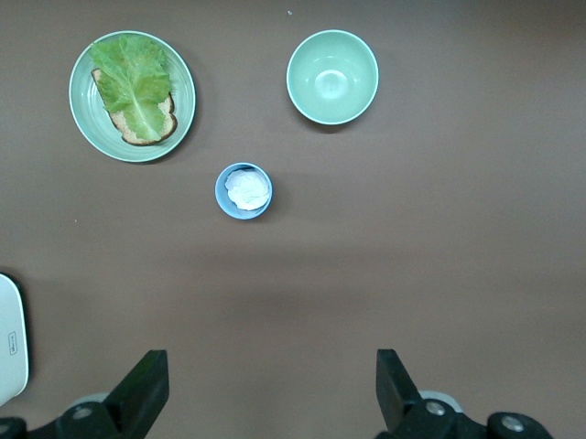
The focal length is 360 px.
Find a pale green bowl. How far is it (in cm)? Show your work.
Location: (331, 75)
Edges: (299, 110), (366, 44)
Apparent size = √((366 - 299)² + (110 - 44)²) = 94 px
Physical size ≈ 13.5 cm
Depth = focal length · physical size / apparent size = 360 · 13.5 / 94 = 51.7 cm
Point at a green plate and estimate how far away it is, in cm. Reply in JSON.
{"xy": [81, 110], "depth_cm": 56.2}
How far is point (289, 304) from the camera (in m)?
0.62
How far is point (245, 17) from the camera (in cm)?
56.0
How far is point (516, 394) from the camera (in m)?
0.64
